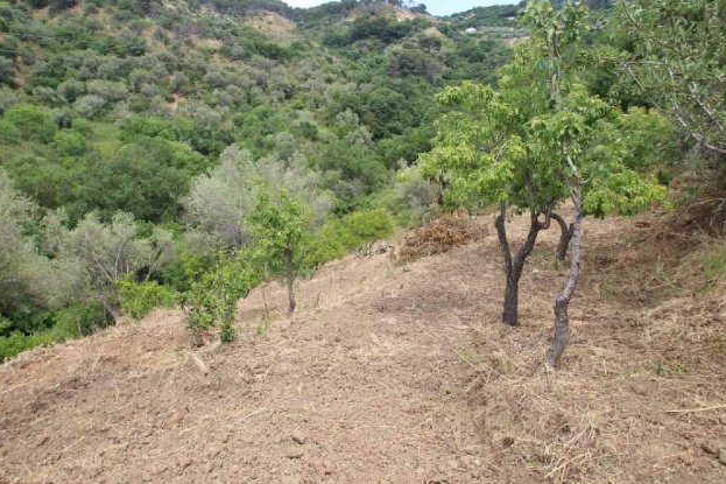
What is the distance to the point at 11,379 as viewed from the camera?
687 centimetres

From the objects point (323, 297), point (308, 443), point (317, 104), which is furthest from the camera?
point (317, 104)

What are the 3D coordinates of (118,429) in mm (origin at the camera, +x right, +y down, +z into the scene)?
(-2331, 1780, 4757)

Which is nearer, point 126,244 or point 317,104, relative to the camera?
point 126,244

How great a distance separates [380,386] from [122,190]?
24.0m

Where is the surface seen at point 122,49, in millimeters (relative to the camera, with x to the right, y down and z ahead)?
(-23796, -19069, 48389)

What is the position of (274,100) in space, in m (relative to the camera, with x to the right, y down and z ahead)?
(-8.88, -14.12, 49.50)

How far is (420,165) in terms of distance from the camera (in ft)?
19.8

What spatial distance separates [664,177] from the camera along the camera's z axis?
9375 millimetres

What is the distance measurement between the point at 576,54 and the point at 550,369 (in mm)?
2866

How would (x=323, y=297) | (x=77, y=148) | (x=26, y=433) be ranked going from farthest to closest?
1. (x=77, y=148)
2. (x=323, y=297)
3. (x=26, y=433)

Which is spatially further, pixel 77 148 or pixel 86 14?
pixel 86 14

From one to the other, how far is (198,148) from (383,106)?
725 inches

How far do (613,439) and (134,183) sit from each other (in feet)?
85.8

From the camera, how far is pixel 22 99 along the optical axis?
37.3 metres

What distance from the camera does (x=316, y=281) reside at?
1315cm

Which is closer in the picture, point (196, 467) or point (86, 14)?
point (196, 467)

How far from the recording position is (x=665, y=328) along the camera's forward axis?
542 cm

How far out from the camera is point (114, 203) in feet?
81.9

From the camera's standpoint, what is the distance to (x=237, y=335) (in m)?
7.03

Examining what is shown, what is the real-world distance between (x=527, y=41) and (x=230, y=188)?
19.6 meters

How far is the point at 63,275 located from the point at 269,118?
28323 millimetres

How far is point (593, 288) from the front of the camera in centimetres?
749
